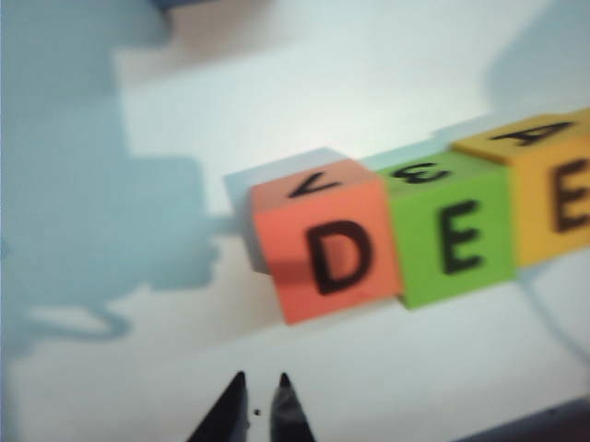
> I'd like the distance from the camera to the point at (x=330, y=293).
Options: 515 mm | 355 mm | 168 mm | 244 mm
168 mm
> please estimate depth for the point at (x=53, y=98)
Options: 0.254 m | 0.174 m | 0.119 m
0.174 m
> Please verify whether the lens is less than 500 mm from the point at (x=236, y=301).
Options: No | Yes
Yes
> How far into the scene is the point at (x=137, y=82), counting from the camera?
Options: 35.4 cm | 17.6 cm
17.6 cm
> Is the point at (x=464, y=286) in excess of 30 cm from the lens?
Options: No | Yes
No
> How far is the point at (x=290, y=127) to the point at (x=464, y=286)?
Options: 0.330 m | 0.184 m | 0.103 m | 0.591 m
0.103 m
